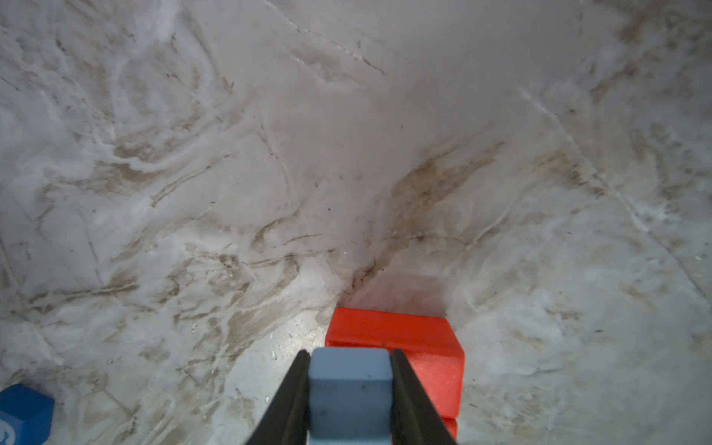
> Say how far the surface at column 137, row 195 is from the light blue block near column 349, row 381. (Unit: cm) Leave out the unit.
14.8
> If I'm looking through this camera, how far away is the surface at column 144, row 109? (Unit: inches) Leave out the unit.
5.3
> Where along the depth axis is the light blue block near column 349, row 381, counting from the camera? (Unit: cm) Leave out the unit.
8.1
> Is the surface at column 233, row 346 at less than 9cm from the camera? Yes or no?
No.
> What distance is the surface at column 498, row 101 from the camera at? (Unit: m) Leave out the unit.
0.117
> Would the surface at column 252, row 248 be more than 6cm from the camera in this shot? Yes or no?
Yes.
